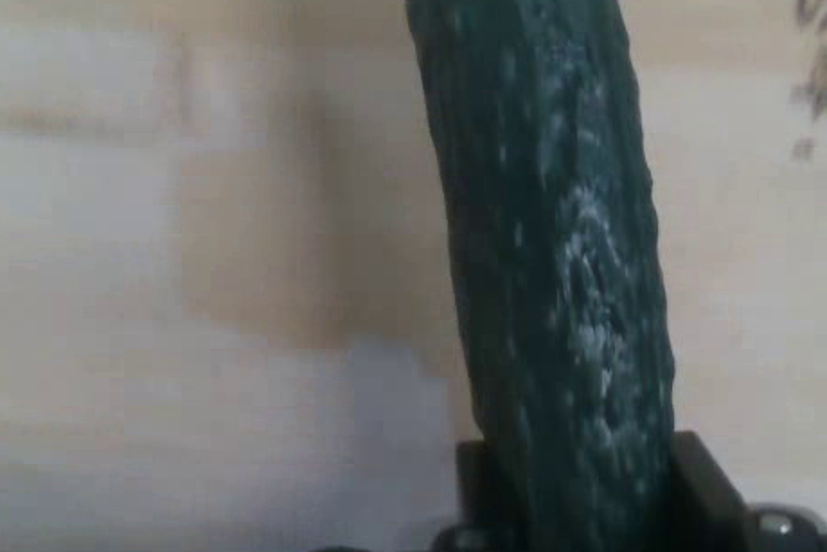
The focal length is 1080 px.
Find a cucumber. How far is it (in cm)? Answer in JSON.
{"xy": [545, 249], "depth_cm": 16.3}
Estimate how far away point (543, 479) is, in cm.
16.4
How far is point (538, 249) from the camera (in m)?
0.16
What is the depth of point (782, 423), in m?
0.26
